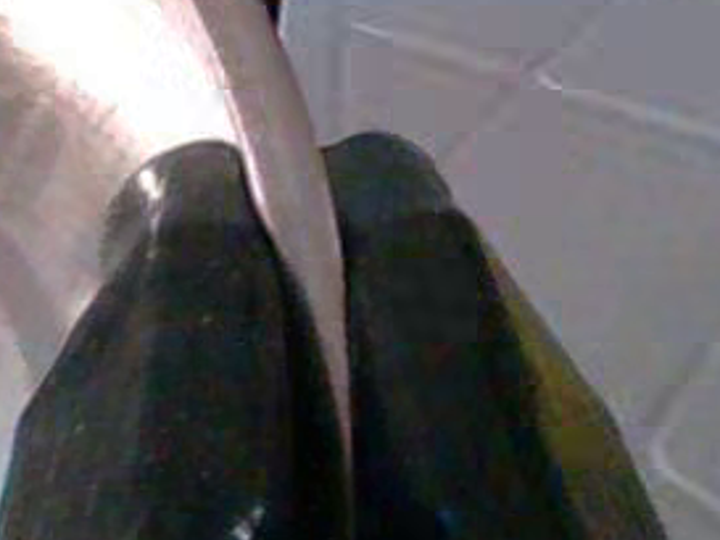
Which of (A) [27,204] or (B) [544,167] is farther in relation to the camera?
(B) [544,167]

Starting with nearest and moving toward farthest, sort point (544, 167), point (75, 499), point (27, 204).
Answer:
point (75, 499) → point (27, 204) → point (544, 167)

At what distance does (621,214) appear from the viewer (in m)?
0.299

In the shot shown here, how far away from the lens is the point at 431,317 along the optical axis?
6.9 centimetres

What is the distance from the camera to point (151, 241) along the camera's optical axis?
0.074 meters

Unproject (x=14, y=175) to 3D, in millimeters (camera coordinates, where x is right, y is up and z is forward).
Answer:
(-45, 12, 134)

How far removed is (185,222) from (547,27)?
1.084 ft

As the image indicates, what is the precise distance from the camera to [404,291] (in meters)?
0.070

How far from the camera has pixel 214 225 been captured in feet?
0.244

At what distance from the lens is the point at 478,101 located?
0.357m

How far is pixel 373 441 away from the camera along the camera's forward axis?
66 millimetres

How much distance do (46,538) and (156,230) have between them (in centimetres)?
2.3

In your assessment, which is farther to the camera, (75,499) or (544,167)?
(544,167)

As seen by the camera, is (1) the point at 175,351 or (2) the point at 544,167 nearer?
(1) the point at 175,351

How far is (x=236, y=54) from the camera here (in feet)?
0.267

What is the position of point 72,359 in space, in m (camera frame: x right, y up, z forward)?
(-0.019, -0.006, 0.069)

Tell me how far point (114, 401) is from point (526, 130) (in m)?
0.287

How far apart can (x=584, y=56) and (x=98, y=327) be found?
0.317m

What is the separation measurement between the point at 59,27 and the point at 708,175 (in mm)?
219

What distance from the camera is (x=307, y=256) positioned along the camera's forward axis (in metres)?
0.075

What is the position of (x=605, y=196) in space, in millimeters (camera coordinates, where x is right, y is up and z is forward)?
(68, 21, 306)

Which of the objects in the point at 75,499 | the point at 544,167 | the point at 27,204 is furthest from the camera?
the point at 544,167
